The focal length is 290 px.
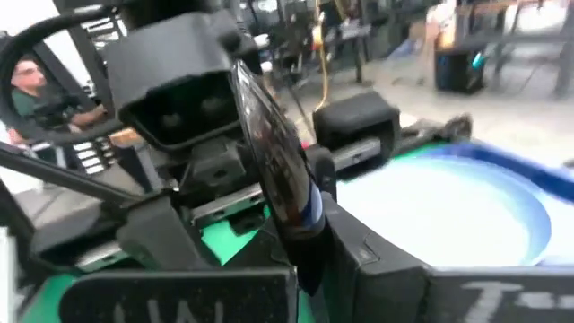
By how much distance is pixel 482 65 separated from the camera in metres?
2.851

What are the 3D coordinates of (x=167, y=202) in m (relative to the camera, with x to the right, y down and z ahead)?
(-0.052, 0.019, 0.128)

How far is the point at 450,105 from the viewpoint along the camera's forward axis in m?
2.799

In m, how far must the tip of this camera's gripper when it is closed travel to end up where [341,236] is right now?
0.039

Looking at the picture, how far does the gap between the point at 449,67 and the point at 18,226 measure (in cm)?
343.6

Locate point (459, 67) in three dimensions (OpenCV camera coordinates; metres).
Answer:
(1.736, -0.915, 2.873)

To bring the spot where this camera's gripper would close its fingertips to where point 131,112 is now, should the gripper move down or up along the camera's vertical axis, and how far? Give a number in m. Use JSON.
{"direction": "up", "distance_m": 0.037}

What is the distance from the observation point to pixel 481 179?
0.373 m

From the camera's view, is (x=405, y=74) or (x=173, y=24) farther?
(x=405, y=74)

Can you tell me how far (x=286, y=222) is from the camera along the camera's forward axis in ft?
0.241

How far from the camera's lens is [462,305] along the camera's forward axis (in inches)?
1.40

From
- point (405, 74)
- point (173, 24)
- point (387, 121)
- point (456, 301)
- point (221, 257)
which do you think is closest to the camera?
point (456, 301)

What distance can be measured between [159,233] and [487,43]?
351.7 centimetres

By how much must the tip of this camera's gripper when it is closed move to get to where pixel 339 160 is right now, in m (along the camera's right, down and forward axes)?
(0.017, -0.018, 0.042)

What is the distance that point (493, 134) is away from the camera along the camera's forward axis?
85.02 inches

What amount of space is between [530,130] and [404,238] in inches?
95.08

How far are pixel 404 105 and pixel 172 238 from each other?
3298mm

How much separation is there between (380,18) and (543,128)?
3309 mm

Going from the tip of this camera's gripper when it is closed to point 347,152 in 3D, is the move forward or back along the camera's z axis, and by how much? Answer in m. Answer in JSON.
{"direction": "forward", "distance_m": 0.042}

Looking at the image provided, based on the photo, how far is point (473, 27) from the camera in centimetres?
309.0

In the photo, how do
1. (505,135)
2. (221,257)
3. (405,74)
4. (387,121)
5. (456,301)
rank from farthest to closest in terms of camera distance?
(405,74)
(505,135)
(221,257)
(387,121)
(456,301)

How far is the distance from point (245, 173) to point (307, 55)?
3.756 m

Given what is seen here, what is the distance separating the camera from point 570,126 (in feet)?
6.604

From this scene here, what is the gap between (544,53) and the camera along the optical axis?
8.536ft

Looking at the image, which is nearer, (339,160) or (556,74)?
(339,160)

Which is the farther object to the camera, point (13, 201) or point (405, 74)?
point (405, 74)

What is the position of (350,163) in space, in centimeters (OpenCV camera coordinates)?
(3.4, 0.2, 15.6)
